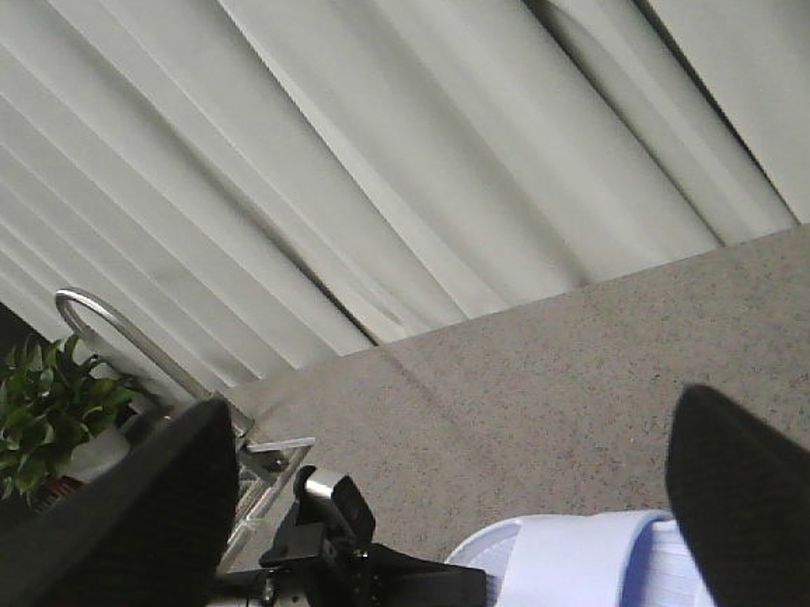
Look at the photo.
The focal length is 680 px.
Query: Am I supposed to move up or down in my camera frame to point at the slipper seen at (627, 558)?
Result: down
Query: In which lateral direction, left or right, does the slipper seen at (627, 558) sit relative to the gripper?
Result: right
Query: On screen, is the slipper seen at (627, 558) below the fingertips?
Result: yes
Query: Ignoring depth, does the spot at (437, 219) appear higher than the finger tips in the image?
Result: yes
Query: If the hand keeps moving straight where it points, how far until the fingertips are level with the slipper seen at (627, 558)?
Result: 14.4 centimeters
